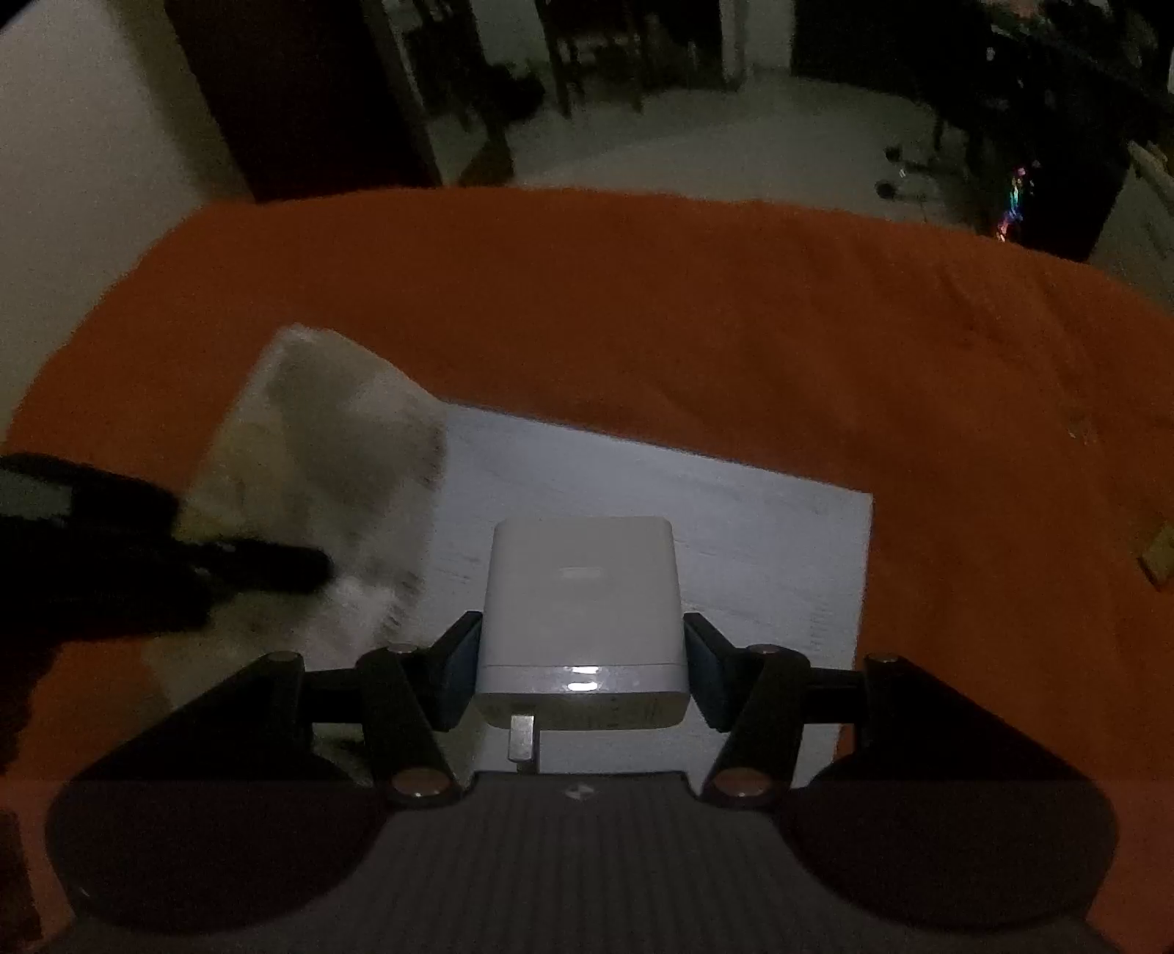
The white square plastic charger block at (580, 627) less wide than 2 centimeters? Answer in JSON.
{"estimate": false}
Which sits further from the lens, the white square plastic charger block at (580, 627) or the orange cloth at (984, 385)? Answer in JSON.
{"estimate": "orange cloth"}
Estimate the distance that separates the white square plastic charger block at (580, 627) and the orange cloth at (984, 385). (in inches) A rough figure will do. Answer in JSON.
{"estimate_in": 19}
